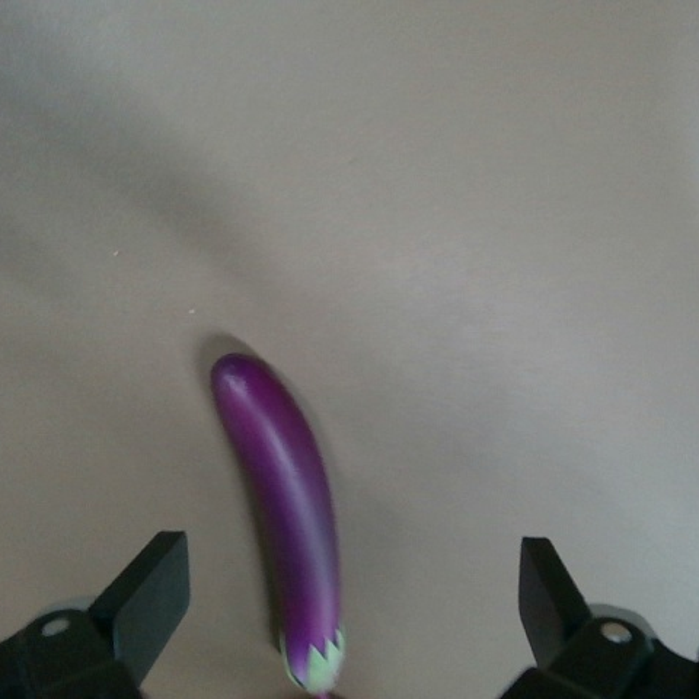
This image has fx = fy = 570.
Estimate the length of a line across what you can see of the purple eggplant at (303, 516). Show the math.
Actual span ≈ 3.9 cm
Edges: (262, 528), (332, 509)
Apparent span = √((332 − 262)² + (528 − 509)²) = 73 px
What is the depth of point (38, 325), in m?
0.269
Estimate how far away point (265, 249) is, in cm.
28.1
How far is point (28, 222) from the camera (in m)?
0.254
